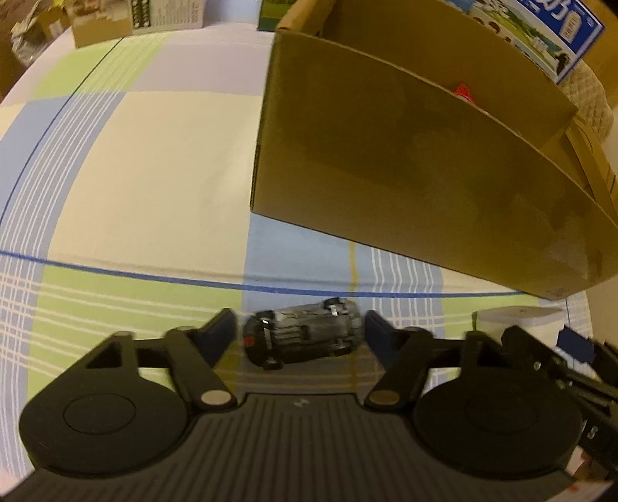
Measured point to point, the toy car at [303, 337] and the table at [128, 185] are 158 millimeters apart.
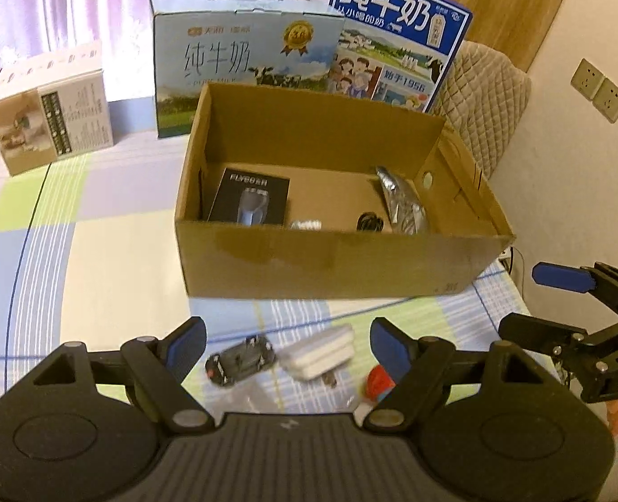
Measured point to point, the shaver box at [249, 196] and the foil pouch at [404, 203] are 200 millimeters apart.
